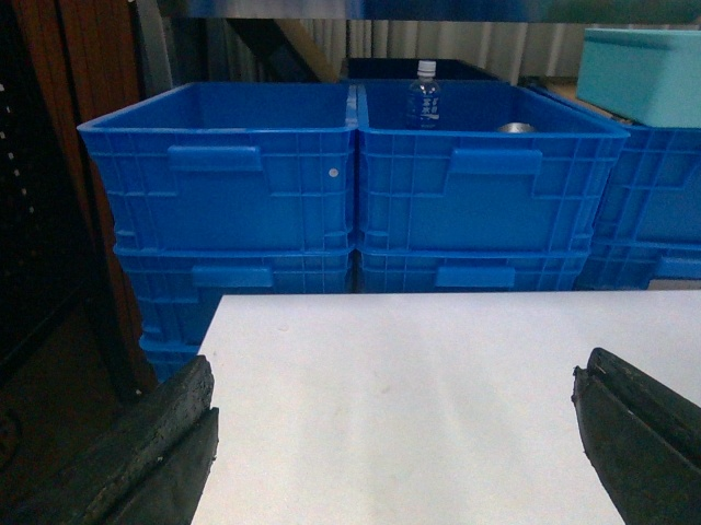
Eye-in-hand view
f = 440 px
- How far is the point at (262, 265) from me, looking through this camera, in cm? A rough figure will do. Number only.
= 58
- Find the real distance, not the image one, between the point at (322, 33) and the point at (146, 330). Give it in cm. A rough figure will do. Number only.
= 158
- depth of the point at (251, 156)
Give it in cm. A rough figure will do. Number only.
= 49
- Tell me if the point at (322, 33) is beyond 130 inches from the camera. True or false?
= false
